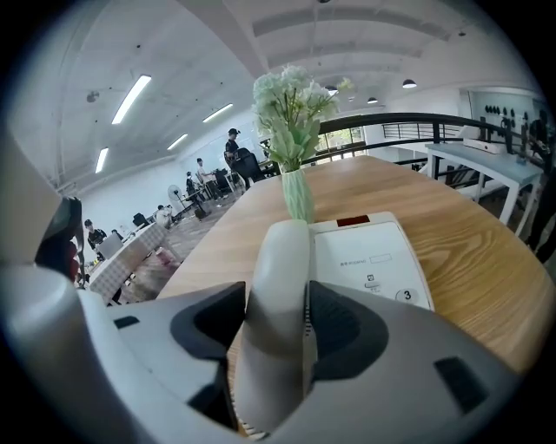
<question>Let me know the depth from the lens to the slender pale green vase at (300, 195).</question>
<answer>Its depth is about 9.1 inches.</answer>
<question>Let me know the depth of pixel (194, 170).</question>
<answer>Its depth is about 199.3 inches.</answer>
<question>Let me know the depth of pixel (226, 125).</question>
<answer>Its depth is about 172.1 inches.</answer>
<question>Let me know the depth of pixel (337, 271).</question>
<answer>Its depth is about 4.5 inches.</answer>
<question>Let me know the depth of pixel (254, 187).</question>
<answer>Its depth is about 31.8 inches.</answer>
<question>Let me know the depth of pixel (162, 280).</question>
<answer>Its depth is about 59.4 inches.</answer>
